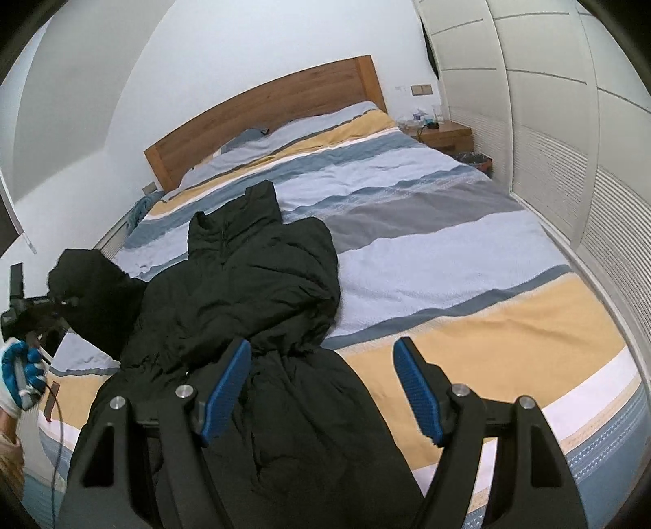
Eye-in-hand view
Does pixel x=242, y=160 or pixel x=261, y=372 sit farther from the camera? -> Pixel x=242, y=160.
Does pixel x=282, y=267 or pixel x=204, y=131 sit farther from the camera? -> Pixel x=204, y=131.
Does pixel x=477, y=233 or pixel x=224, y=84 sit farther from the camera? -> Pixel x=224, y=84.
Please tell me the depth of pixel x=476, y=126 as seen from the camera. [millimeters] -> Approx. 1128 mm.
